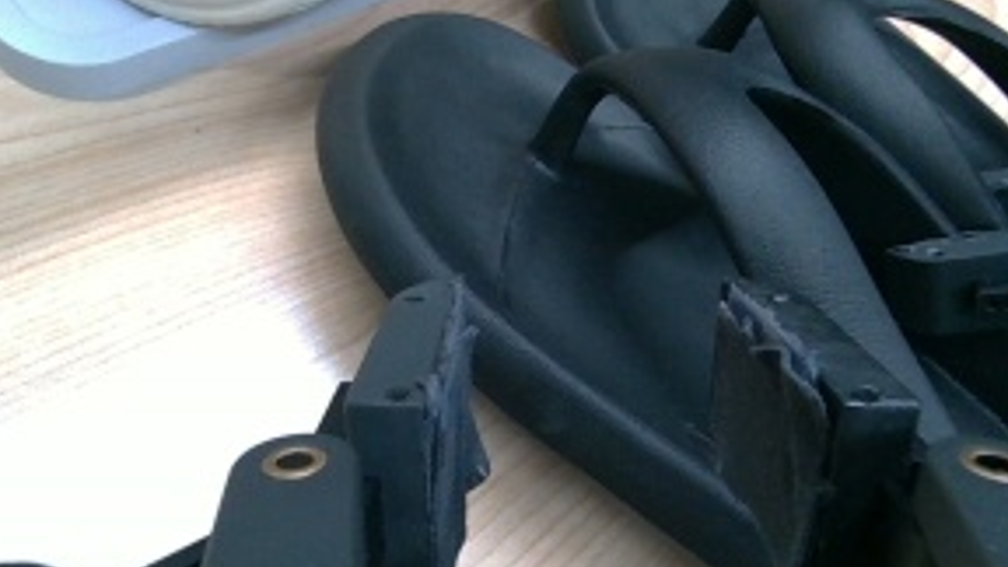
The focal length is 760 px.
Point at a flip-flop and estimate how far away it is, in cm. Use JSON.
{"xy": [593, 201], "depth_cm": 21.3}
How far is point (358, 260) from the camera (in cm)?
18.2
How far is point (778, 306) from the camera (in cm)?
9.7
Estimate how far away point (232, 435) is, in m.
0.16
